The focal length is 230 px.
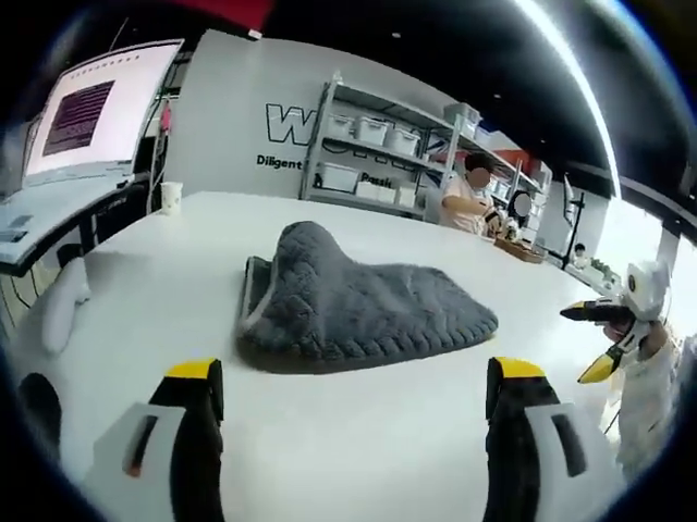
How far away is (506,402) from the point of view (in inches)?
2.47

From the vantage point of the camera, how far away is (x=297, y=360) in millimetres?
193

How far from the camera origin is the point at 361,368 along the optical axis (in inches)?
7.85

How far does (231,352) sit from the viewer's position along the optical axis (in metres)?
0.18

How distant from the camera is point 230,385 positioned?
145 mm

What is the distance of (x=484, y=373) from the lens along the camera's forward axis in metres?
0.20

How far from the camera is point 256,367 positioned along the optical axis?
0.568 ft

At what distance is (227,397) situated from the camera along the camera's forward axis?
0.13 m
